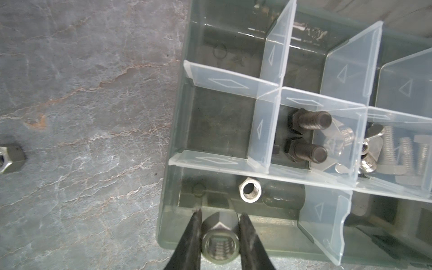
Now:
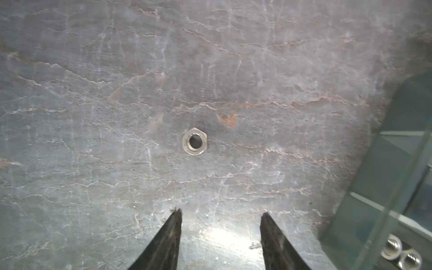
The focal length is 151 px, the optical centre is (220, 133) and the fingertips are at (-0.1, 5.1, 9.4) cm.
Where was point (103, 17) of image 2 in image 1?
out of view
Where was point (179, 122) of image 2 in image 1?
out of view
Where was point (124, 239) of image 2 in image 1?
out of view
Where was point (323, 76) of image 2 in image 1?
[122, 47]
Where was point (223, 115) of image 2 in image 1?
[30, 120]
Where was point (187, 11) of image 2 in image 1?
out of view
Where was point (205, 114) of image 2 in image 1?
[11, 127]
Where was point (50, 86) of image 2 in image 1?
out of view
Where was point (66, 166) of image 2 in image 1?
out of view
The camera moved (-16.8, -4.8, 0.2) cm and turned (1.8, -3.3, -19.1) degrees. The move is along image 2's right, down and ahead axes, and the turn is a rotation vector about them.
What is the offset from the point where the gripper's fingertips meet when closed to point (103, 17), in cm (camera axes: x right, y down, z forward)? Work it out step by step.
Match in image 1: out of view, so can't triangulate
Depth ≈ 15.3 cm
Right of the camera ≈ -11.9 cm
Down from the camera ≈ -11.0 cm
From the fingertips = (right, down, depth) - fingertips = (-11.9, -11.0, 15.3) - (-0.1, 5.1, 9.4) = (-11.8, -16.1, 5.9) cm
Would the fingertips close on that exact spot? no
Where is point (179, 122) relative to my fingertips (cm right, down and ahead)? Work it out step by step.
Match in image 1: out of view, so can't triangulate
Depth ≈ 15.7 cm
Right of the camera = (x - centre x) * depth / focal length = (179 - 220) * 15.7 / 151 = -4.3 cm
Down from the camera = (y - centre y) * depth / focal length = (122 - 133) * 15.7 / 151 = -1.1 cm
From the fingertips = (right, down, depth) - fingertips = (-4.3, -1.1, 15.7) - (-0.1, 5.1, 9.4) = (-4.2, -6.2, 6.3) cm
Would the fingertips close on that exact spot? no
